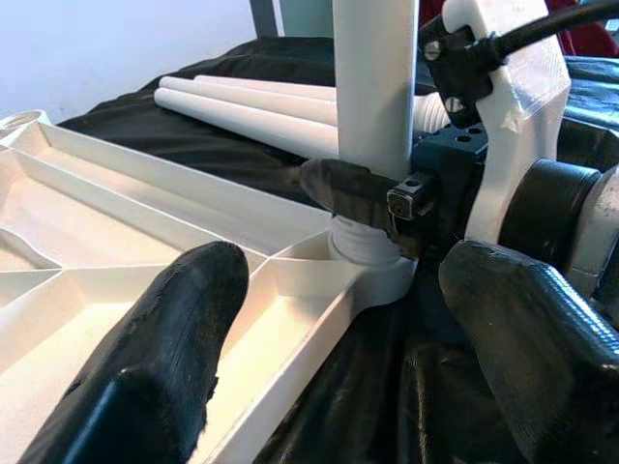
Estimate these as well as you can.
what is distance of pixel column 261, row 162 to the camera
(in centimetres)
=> 34.9 centimetres
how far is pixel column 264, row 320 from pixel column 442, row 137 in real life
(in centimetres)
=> 12.2 centimetres
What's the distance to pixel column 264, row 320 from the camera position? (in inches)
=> 7.9 inches
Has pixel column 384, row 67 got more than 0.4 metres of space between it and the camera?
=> nope
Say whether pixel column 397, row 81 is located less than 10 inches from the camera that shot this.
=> yep
